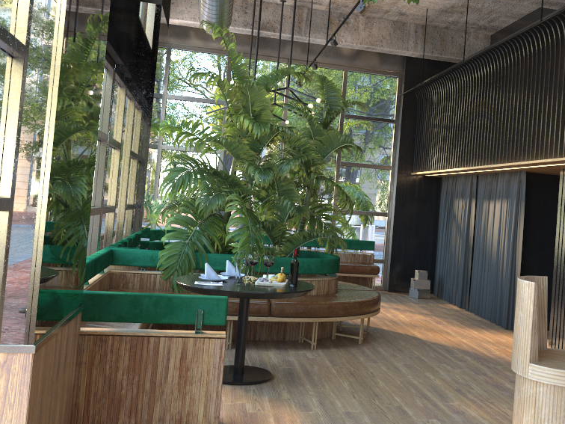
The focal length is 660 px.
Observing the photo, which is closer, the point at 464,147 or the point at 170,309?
the point at 170,309

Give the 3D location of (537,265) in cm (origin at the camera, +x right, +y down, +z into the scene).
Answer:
(329, 70, 825)

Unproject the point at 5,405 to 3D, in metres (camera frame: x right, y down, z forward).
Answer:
(-1.08, 0.76, 2.85)

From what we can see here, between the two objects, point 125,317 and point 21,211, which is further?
point 125,317

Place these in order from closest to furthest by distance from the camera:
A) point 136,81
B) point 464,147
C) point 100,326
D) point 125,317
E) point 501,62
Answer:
point 125,317 < point 100,326 < point 136,81 < point 501,62 < point 464,147

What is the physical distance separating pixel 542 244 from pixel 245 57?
572 centimetres

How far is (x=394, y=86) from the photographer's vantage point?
1137cm

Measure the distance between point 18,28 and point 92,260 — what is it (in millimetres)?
3026

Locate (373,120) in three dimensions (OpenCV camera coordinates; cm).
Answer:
(155, -158, 1128)

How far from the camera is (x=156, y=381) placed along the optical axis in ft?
12.8

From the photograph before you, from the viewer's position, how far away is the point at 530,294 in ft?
10.6

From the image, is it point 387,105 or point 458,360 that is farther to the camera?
point 387,105

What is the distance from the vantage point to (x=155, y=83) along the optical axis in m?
6.89

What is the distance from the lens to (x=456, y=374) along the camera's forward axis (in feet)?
19.1

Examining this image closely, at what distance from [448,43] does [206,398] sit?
27.1ft

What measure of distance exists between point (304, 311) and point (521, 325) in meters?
3.31

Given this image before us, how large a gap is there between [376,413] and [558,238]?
3663 mm

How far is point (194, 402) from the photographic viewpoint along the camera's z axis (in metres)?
3.93

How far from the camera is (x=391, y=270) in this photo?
442 inches

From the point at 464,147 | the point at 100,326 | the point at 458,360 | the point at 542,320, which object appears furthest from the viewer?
the point at 464,147

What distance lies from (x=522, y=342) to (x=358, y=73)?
860 cm

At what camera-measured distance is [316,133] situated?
7.60m

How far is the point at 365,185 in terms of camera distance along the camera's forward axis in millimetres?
11364
